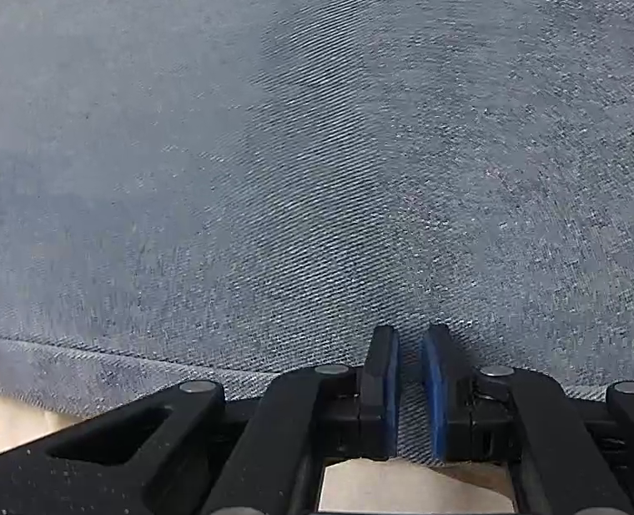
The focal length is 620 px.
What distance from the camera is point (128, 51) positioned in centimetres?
20.2

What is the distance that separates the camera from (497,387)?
97 mm

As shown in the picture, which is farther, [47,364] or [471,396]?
[47,364]

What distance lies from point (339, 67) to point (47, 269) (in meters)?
0.115

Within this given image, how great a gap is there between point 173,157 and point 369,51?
67 mm

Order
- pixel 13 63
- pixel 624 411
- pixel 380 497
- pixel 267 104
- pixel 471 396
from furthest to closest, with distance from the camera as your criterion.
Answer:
pixel 13 63, pixel 267 104, pixel 380 497, pixel 471 396, pixel 624 411

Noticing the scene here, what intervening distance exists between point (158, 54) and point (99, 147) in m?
0.036

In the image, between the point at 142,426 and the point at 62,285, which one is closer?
the point at 142,426

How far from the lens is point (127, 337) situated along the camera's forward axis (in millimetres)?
180

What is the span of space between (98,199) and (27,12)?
10.3 centimetres

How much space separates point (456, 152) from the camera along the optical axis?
0.510 ft

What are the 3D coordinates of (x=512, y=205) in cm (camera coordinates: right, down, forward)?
(4.8, -1.3, 14.8)

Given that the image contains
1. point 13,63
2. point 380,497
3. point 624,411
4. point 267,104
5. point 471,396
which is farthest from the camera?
point 13,63

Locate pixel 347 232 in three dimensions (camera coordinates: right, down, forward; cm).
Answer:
(0.8, -0.7, 16.2)

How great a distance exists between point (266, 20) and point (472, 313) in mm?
109

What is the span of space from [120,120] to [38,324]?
0.236ft

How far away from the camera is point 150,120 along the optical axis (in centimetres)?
19.2

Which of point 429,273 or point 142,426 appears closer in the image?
point 142,426

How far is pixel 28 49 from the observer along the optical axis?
0.222 meters

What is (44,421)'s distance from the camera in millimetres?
196

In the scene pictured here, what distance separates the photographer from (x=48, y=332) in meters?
0.189

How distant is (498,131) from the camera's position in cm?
15.2

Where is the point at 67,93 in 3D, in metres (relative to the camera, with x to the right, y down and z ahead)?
(-0.093, -0.056, 0.209)
